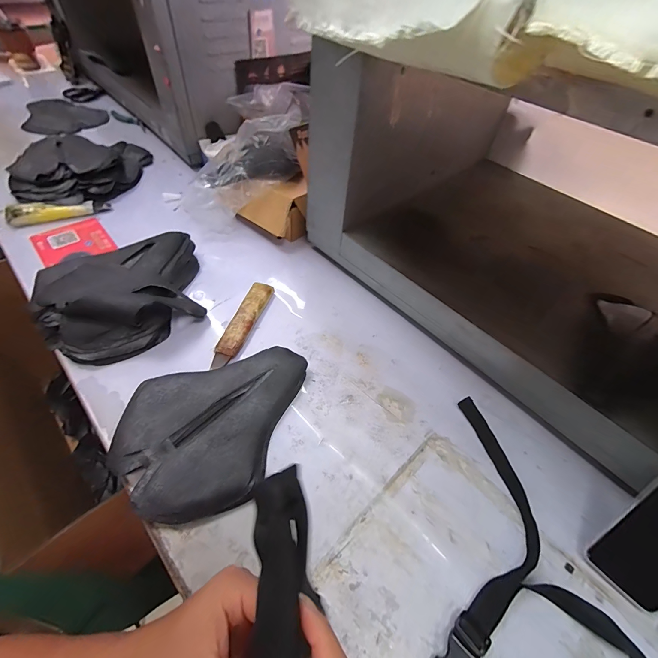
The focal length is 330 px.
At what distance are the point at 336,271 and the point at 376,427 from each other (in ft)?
1.096

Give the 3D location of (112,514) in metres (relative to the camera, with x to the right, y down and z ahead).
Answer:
(-0.398, 0.342, 0.599)

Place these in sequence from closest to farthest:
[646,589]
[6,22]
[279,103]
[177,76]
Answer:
[646,589] < [177,76] < [279,103] < [6,22]

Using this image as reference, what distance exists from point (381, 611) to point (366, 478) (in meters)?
0.129

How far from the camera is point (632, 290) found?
0.579 metres

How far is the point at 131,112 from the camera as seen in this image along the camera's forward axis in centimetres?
98.2

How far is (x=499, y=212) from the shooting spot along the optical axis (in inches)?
26.61

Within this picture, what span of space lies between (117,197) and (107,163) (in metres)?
0.070

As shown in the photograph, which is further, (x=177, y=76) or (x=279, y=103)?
(x=279, y=103)

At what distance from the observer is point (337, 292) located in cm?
62.3

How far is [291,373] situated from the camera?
0.466 metres

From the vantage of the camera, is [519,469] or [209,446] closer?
[209,446]

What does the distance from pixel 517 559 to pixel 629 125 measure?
44.8 centimetres

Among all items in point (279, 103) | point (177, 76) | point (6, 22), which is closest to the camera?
point (177, 76)

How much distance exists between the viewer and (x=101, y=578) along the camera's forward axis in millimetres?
587

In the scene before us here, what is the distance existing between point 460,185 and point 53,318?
784 mm

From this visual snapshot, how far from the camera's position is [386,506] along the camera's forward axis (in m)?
0.397

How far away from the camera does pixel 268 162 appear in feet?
2.095

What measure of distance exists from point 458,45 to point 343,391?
40.0cm

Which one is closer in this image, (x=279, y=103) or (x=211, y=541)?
(x=211, y=541)

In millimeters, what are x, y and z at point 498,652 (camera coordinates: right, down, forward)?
(169, 322, 325)

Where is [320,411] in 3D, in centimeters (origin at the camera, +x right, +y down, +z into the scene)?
(-1.2, 11.8, 46.8)

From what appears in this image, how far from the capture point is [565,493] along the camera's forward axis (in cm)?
42.2
